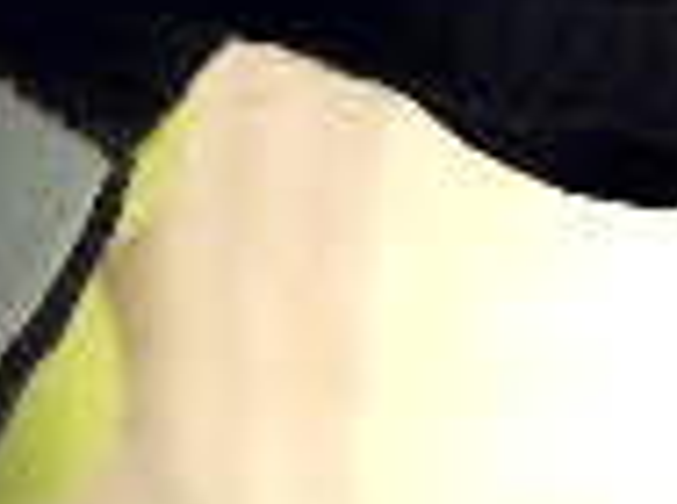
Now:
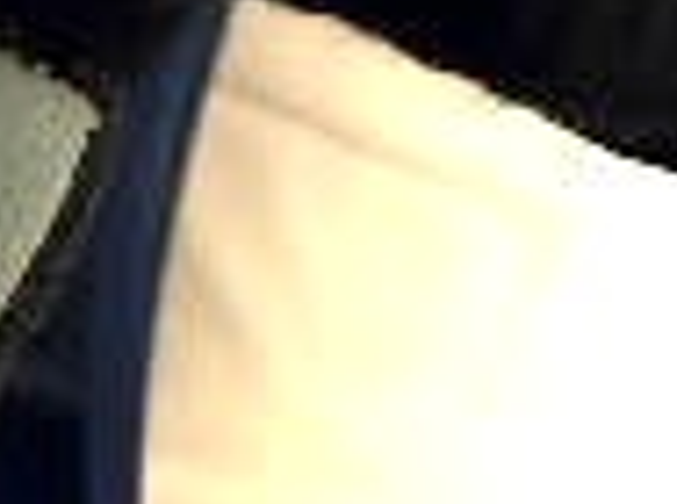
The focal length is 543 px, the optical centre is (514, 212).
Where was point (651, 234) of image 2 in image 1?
[479, 497]
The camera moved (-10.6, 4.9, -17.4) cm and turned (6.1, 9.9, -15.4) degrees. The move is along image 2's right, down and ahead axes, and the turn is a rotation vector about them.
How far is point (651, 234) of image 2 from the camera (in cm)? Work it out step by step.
In image 1: (479, 497)
Lens distortion: too large to triangulate
Estimated depth ≈ 26.3 cm
